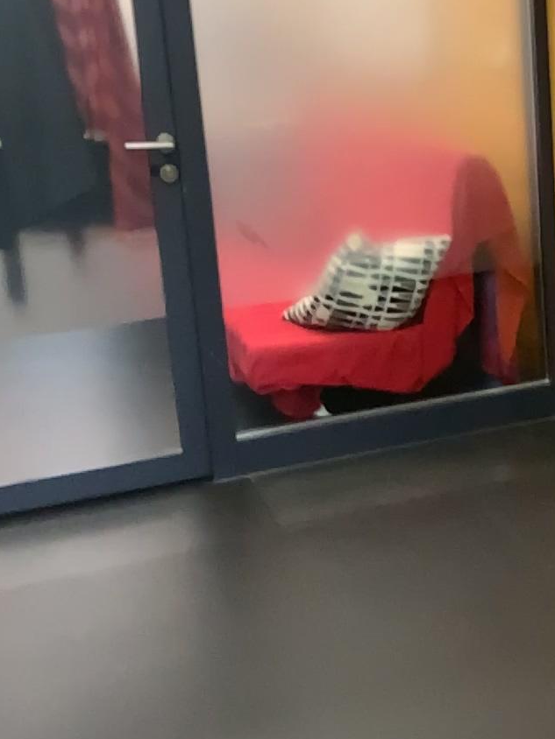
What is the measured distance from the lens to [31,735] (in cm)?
299

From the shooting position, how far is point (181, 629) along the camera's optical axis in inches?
132

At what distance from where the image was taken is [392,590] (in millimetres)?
3431

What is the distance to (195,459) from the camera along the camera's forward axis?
4.24 m

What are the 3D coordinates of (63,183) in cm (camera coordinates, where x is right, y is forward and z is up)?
(-60, 400, 53)

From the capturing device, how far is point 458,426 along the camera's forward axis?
4413 mm

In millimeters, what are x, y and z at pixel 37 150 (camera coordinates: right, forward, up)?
(-666, 3951, 611)

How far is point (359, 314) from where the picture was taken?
4279mm

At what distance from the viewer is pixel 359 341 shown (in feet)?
14.2

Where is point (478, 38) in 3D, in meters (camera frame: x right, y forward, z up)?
(0.60, 4.13, 0.99)

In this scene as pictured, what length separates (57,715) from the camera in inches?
120

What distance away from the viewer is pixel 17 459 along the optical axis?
13.9 feet
